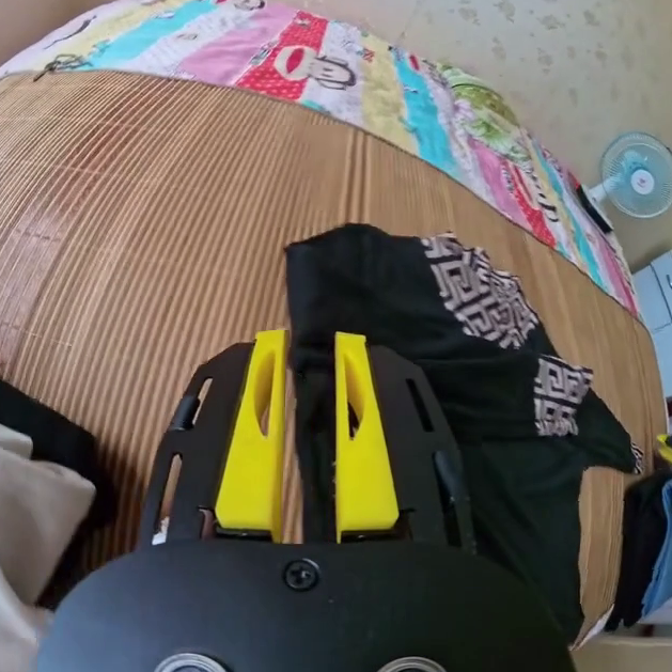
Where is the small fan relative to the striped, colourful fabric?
Next to it, on the right
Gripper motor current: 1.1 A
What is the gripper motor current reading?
The gripper motor current is 1.1 A.
Ranking the bamboo mat at <65, 223> and the point at <114, 146> by distance from the camera, which comes out farther?
the point at <114, 146>
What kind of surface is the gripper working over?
A brown, slatted mat
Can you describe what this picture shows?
A gripper with yellow fingers is positioned over a black garment with a pale geometric pattern, with a colourful patterned cloth, a fan and other clothes around it.
